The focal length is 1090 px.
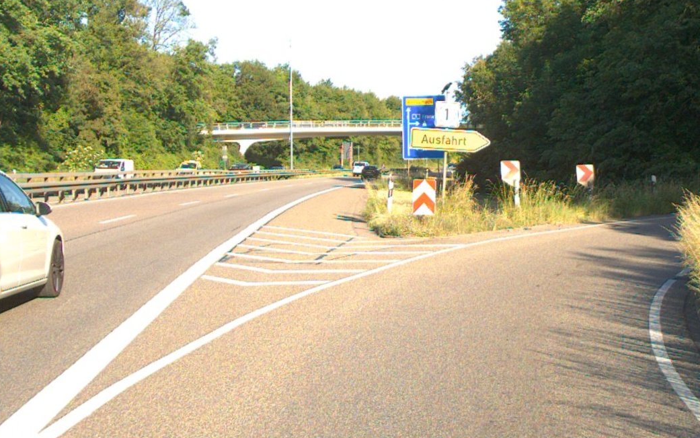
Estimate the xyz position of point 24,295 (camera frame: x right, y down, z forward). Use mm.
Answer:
(-3205, 710, 10852)

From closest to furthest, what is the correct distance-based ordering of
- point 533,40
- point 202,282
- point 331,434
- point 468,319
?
point 331,434 < point 468,319 < point 202,282 < point 533,40

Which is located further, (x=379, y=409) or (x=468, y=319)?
(x=468, y=319)

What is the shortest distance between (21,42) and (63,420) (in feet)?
247

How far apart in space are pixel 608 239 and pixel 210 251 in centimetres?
1048

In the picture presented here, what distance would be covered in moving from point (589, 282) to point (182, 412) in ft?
33.7

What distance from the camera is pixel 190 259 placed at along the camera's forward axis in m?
17.3

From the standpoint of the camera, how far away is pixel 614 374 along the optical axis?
8826 mm

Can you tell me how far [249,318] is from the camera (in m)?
11.1

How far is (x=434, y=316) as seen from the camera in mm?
11823

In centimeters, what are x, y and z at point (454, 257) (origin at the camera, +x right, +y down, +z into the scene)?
(184, 65, 1913)

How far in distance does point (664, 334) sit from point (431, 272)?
581cm

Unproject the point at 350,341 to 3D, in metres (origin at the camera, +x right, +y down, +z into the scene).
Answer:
(0.00, 1.05, 9.85)

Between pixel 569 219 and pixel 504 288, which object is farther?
pixel 569 219

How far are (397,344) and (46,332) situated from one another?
3152 mm

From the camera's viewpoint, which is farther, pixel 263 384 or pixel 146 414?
pixel 263 384

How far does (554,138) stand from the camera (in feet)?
178

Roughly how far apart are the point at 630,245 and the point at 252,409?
17.6m

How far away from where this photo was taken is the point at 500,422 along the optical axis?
6.92 m

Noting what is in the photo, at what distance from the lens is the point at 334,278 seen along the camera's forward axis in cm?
1519

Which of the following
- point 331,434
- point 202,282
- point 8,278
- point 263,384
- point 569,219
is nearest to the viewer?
point 331,434

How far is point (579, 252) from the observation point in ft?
69.8

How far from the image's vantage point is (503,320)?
11.7m
